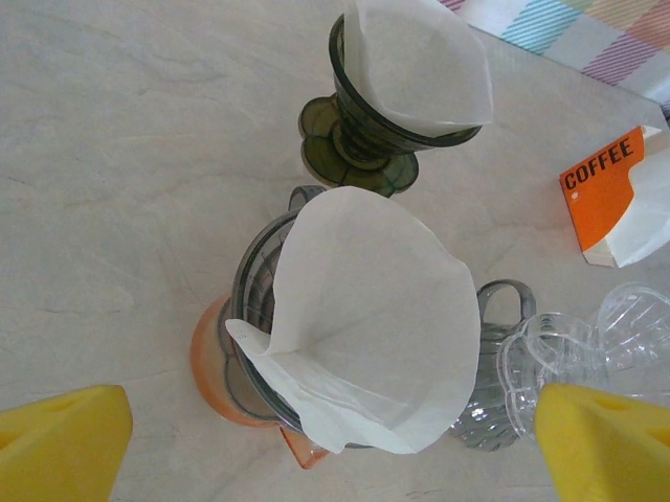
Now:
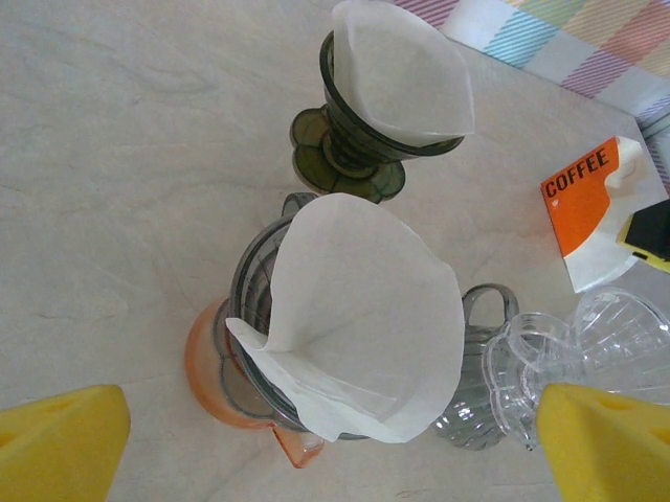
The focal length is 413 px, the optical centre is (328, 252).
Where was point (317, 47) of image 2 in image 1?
[327, 32]
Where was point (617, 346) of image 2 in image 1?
[641, 348]
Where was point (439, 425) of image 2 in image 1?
[452, 426]
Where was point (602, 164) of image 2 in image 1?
[626, 155]
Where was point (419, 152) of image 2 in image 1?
[433, 142]
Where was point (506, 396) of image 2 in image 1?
[521, 398]
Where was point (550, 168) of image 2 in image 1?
[570, 159]
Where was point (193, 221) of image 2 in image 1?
[200, 213]
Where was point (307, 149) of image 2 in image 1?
[316, 139]
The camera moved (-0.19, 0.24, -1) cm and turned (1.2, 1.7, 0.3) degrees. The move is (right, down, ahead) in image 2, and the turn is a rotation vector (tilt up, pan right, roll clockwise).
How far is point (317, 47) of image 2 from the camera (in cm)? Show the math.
In image 1: (327, 32)
Lens distortion: small
Corrected for the turn = (327, 32) rotated by (-1.2, -1.7, -0.3) degrees = (314, 43)
Parallax in y = 43 - 47 = -4 px, too small to triangulate
Depth by eye ~ 50.6 cm
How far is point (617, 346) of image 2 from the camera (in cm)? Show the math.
In image 1: (641, 348)
Lens distortion: small
Corrected for the turn = (641, 348) rotated by (-1.2, -1.7, -0.3) degrees = (624, 353)
Parallax in x = 624 - 617 = 7 px, too small to triangulate
Depth by eye ~ 27.0 cm
